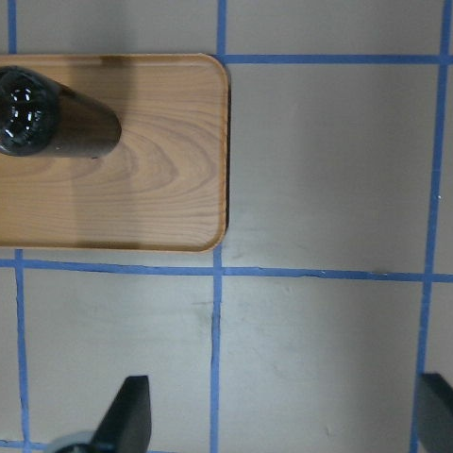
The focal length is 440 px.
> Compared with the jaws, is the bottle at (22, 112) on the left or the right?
From the hand's current position, the bottle at (22, 112) is to the left.
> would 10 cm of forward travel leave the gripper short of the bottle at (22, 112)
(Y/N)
Y
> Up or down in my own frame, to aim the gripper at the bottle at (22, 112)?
For pointing at the bottle at (22, 112), the required vertical shift in gripper coordinates is up.
